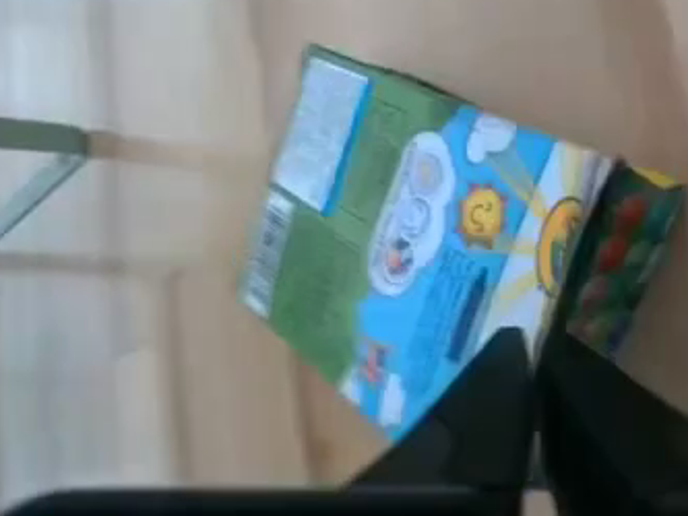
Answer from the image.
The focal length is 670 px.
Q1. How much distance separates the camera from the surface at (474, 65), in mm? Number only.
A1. 164

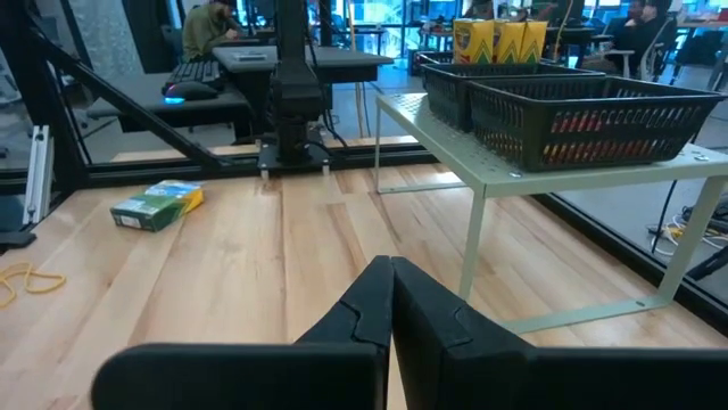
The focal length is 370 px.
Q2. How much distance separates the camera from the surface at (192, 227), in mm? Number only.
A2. 499

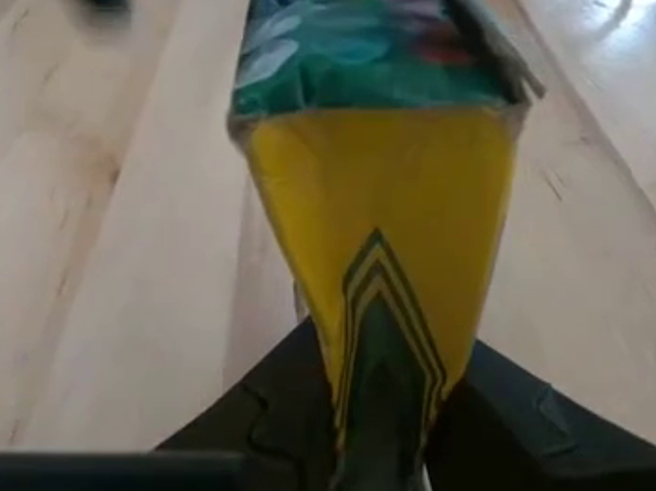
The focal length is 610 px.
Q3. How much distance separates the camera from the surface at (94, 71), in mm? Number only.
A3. 272

